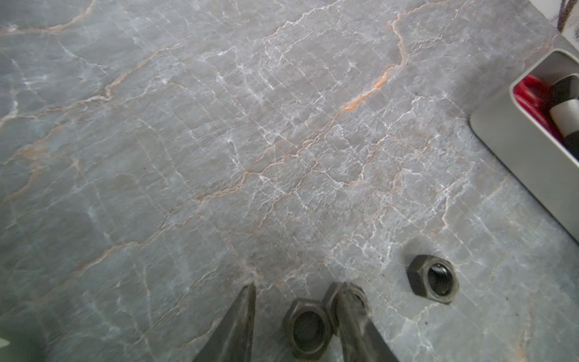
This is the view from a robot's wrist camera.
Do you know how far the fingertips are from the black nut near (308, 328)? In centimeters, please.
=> 2.0 cm
